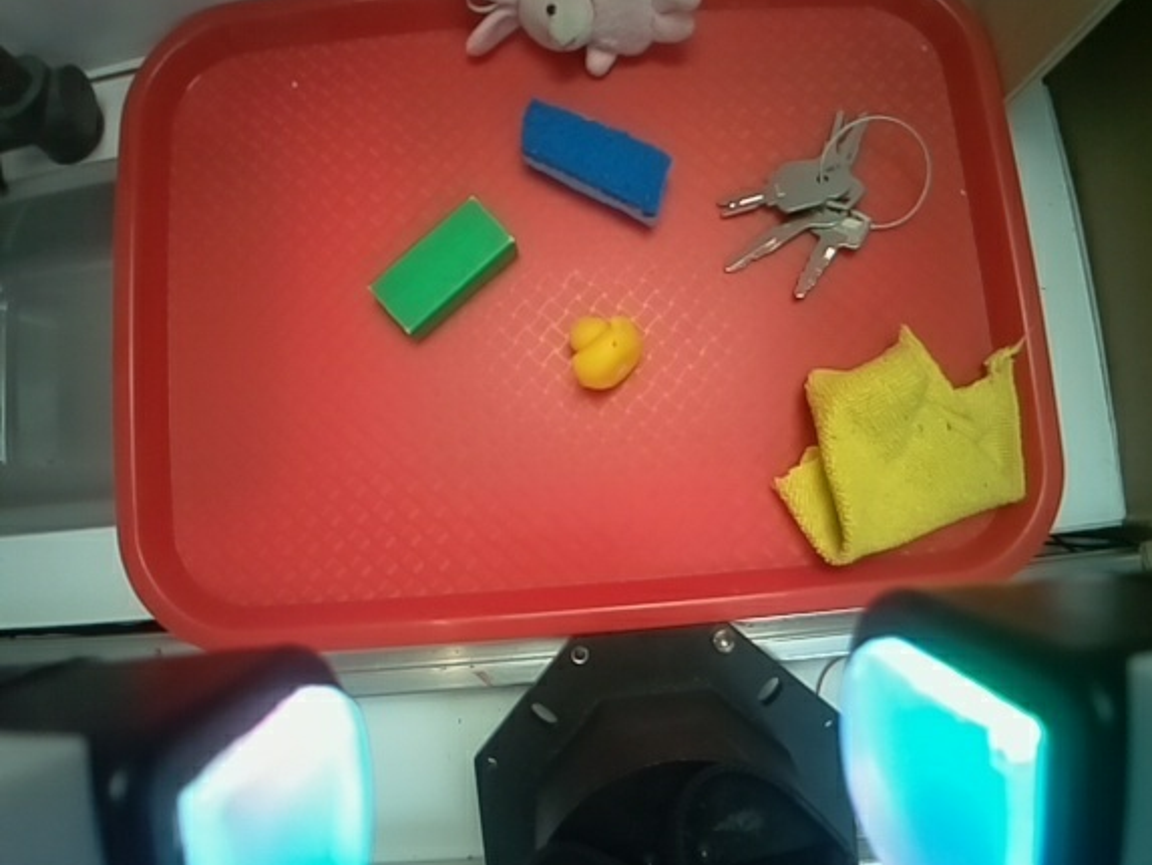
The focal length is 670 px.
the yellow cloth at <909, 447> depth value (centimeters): 27.1
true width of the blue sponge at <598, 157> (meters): 0.031
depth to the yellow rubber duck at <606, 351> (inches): 10.4
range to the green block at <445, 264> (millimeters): 280
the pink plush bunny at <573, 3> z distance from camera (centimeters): 27.7
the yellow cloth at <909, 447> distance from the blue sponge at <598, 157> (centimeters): 17.9
